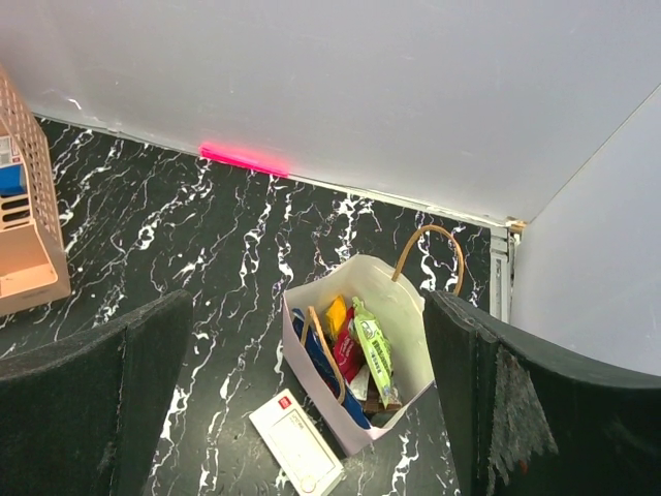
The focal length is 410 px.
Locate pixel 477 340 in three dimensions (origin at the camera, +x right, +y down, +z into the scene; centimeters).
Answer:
(3.7, 2.2, 10.2)

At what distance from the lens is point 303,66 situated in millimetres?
560

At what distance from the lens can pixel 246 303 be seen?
1.890 ft

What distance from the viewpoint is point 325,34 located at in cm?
51.7

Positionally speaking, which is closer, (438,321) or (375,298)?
(438,321)

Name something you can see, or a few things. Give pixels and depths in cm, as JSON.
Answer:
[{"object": "white box", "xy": [297, 442], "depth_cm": 45.7}]

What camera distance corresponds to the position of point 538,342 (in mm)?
93

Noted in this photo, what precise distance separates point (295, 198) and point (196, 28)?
28.3 centimetres

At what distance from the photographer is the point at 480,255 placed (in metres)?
0.67

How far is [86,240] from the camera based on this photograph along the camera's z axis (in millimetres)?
596

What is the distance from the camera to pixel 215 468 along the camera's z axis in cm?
46.5

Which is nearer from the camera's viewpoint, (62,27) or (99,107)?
(62,27)

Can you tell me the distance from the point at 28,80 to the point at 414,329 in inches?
29.46

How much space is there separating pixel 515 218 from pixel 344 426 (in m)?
0.52

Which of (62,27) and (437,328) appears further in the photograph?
(62,27)

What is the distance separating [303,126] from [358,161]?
109mm

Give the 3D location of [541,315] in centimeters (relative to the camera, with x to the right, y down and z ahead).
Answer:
(29.8, 9.0, 57.1)

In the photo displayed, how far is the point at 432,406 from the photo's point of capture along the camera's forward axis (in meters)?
0.53
